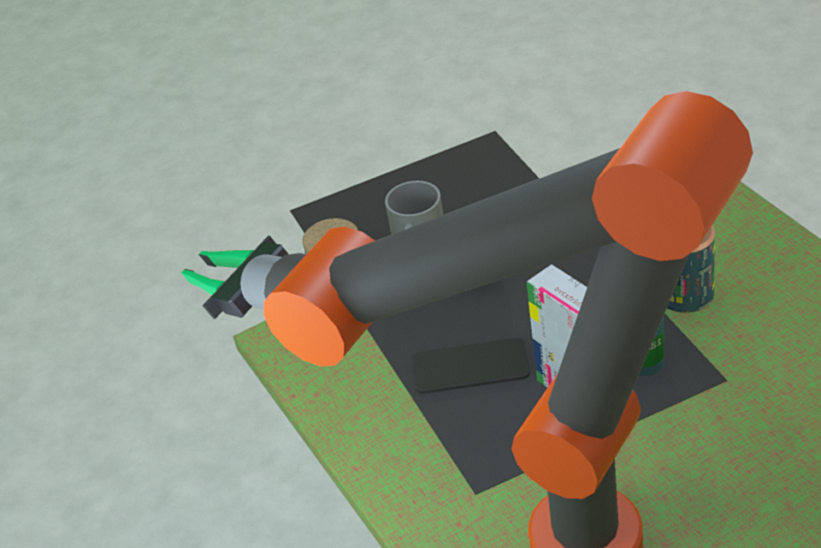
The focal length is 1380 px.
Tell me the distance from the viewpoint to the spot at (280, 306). Around 1.32 m.
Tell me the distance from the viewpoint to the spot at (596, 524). Around 1.44 m.
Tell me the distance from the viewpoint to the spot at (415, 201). Around 1.90 m.
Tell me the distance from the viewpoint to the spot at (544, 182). Around 1.16 m.
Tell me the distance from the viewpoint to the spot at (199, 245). Around 3.18 m.
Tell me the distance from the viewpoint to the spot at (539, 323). Around 1.63 m.
